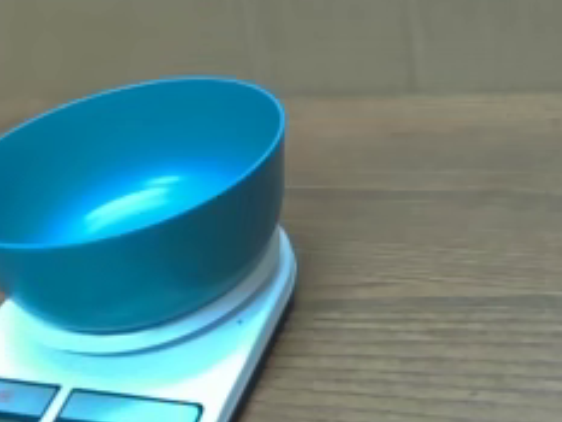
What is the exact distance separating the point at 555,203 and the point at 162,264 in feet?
0.825

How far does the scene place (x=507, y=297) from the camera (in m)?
0.403

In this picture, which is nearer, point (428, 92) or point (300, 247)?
point (300, 247)

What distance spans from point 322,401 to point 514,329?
3.92 inches

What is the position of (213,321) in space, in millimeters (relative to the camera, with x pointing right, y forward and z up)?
(-31, 382, -52)

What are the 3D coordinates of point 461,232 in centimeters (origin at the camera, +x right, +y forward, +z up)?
(10.6, 45.8, -1.2)

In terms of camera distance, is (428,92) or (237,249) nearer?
(237,249)

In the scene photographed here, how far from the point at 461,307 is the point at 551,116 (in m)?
0.225

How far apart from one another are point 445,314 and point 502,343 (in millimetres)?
35

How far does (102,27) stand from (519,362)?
513mm

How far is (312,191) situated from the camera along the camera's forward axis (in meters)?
0.531

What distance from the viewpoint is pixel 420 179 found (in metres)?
0.519

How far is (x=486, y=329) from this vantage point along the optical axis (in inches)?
15.23

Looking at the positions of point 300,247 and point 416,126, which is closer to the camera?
point 300,247

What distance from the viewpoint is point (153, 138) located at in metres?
0.464

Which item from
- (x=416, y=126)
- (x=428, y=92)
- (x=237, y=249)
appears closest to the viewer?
(x=237, y=249)

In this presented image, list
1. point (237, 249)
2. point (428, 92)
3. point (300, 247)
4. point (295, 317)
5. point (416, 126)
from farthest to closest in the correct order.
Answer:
point (428, 92)
point (416, 126)
point (300, 247)
point (295, 317)
point (237, 249)

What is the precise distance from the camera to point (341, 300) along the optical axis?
0.425 meters

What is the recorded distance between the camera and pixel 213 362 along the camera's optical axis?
1.199 ft

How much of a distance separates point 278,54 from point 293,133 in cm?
9.7

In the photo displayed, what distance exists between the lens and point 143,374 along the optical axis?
367mm

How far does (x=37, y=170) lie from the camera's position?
44.1 centimetres

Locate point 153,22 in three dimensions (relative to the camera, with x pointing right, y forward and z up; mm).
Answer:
(-115, 699, 171)
